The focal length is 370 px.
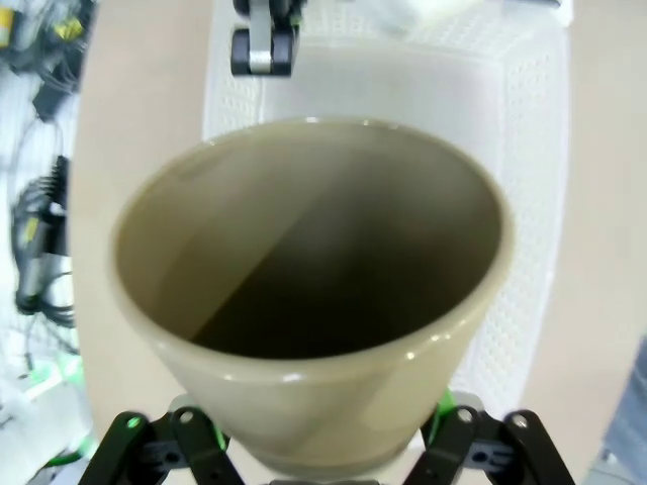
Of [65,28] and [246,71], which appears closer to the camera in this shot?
[246,71]

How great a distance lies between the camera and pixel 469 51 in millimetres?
242

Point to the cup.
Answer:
[314,292]

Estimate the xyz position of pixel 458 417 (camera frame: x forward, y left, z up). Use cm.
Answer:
(9.3, -3.8, -4.6)

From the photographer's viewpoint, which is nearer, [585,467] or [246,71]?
[246,71]

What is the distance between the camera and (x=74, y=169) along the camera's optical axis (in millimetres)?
287

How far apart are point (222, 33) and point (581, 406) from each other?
484 millimetres

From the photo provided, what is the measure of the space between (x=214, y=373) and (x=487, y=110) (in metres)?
0.276

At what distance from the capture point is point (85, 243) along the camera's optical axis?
30.0 centimetres

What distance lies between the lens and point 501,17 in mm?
232

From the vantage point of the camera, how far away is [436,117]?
0.837 ft

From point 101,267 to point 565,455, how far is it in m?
0.520

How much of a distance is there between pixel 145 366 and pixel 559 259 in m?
0.392

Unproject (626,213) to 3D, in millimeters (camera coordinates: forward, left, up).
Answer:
(250, -272, 39)

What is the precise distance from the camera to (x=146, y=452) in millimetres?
84

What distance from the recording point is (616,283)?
0.862ft

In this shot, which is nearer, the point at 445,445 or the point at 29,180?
the point at 445,445

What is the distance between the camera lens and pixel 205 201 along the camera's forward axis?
108 mm
